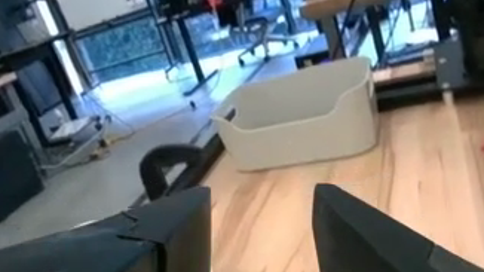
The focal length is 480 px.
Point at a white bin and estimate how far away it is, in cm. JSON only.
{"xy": [288, 133], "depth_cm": 57.2}
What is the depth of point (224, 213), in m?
0.538
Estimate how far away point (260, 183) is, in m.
0.577
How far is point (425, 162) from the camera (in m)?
0.494
